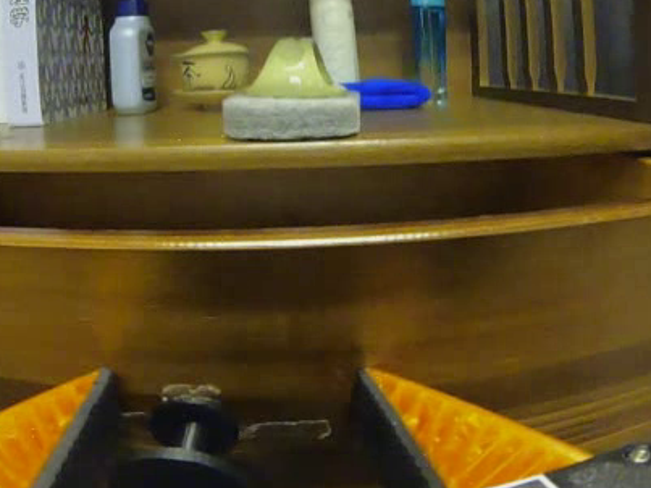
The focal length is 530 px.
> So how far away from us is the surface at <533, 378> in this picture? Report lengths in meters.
0.164 meters
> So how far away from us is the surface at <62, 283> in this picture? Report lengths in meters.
0.134 meters
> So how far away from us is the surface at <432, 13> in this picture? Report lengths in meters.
0.458 meters
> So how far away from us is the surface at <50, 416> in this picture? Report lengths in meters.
0.119 meters
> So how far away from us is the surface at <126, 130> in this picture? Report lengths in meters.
0.330 meters
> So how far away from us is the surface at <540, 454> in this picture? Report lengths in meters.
0.102 meters
